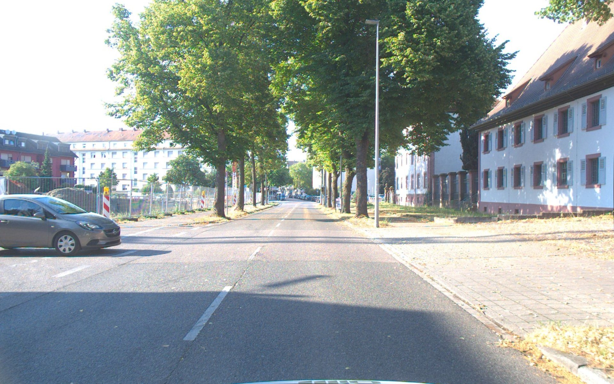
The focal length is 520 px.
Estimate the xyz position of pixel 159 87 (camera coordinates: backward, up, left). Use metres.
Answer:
(-31.72, 5.93, 9.38)

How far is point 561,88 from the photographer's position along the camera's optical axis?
31025 millimetres

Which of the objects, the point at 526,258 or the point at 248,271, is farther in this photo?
the point at 526,258

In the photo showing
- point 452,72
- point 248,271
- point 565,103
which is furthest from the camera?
point 565,103

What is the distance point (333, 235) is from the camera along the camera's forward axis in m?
17.3

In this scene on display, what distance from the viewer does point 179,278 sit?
894 centimetres

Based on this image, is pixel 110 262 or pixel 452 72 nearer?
pixel 110 262

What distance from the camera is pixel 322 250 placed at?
42.0 feet

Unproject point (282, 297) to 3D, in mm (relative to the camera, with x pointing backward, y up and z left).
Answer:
(-7147, -1429, 403)

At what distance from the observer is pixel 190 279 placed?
28.5ft

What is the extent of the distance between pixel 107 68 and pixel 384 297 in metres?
25.4

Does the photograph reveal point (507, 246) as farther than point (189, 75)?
No

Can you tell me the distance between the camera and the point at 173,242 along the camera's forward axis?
16.0 metres

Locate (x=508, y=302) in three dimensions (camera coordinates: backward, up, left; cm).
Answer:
(-691, -145, -264)

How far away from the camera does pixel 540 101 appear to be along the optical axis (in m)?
32.8

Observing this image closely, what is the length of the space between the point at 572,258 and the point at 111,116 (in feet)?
93.7

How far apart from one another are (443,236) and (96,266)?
10195mm

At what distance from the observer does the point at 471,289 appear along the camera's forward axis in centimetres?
785

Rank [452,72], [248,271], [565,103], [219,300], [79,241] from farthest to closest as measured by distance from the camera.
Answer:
[565,103] → [452,72] → [79,241] → [248,271] → [219,300]

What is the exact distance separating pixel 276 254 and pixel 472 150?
130ft

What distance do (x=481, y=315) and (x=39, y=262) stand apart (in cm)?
960

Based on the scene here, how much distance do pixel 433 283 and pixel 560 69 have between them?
1187 inches

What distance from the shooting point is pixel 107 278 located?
907 centimetres
